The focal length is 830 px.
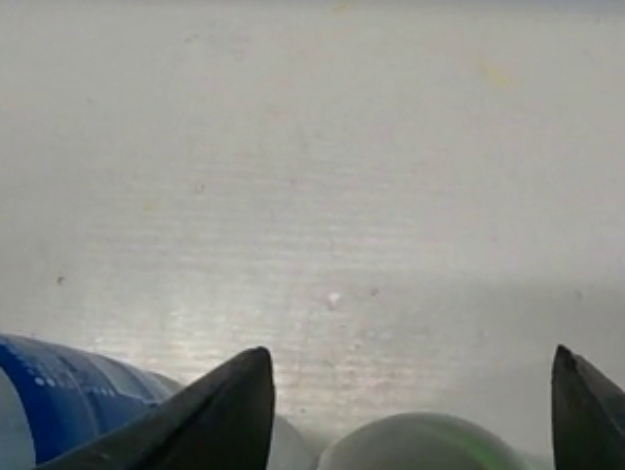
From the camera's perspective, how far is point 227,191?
0.324m

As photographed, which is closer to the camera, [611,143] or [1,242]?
[611,143]

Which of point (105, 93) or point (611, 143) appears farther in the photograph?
point (105, 93)

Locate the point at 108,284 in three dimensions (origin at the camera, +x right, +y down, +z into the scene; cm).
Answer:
(-7.6, 1.9, 32.6)

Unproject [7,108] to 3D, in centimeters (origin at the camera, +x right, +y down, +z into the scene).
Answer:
(-12.4, -5.2, 36.2)

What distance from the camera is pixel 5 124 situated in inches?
14.19

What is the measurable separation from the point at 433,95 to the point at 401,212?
0.157 feet

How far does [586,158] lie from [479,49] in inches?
2.39

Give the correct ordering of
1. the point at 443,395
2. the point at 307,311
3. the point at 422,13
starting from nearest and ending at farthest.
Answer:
1. the point at 443,395
2. the point at 307,311
3. the point at 422,13

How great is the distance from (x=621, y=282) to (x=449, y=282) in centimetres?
6.0

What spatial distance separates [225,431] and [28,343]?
56mm

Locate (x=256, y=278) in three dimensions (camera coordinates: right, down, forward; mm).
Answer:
(-20, 16, 310)

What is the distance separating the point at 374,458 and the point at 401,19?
0.212 meters

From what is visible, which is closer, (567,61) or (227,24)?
(567,61)

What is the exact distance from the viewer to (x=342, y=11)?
334 millimetres

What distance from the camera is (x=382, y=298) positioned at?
294 mm

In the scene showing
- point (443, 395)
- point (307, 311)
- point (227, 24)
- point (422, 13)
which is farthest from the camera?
point (227, 24)

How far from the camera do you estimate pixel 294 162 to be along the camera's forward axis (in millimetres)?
320

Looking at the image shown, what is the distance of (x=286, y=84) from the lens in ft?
1.085

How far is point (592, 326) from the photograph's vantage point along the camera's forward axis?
0.271 meters

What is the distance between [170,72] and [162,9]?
1.18 inches

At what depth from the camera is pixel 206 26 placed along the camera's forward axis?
34.9 cm

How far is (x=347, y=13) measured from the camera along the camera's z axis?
33.3cm
